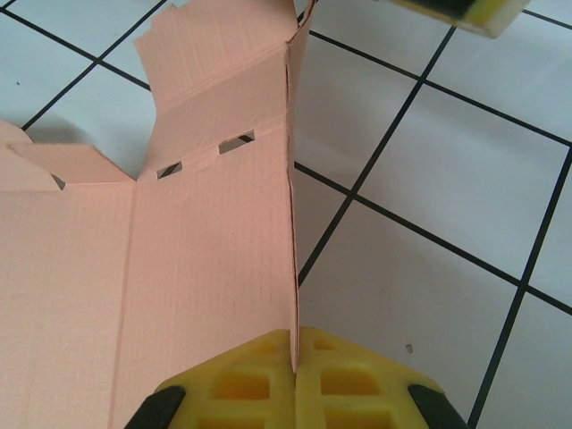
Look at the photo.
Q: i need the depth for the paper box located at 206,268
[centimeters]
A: About 13.6 centimeters.
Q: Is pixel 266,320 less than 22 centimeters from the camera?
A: Yep.
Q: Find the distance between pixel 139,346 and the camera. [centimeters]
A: About 14.8 centimeters.
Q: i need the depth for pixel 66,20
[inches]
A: About 10.3 inches.
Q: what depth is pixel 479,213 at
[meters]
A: About 0.197 meters.
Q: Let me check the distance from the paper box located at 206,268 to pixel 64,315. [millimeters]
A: About 79 millimeters.
